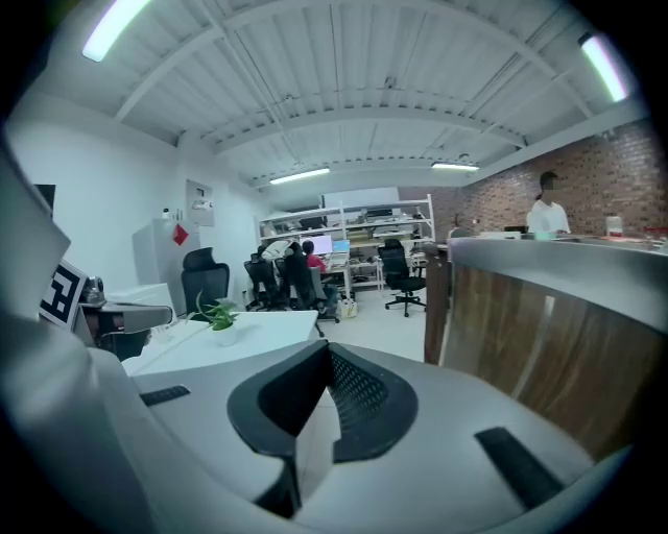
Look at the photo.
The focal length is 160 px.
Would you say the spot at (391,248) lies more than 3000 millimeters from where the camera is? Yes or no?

no

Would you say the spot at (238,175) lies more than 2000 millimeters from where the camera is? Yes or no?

yes

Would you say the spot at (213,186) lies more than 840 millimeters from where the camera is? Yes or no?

yes

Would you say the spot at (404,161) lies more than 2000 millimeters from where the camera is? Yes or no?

yes

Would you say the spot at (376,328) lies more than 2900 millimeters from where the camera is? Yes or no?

no

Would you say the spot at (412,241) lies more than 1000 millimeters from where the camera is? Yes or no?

yes

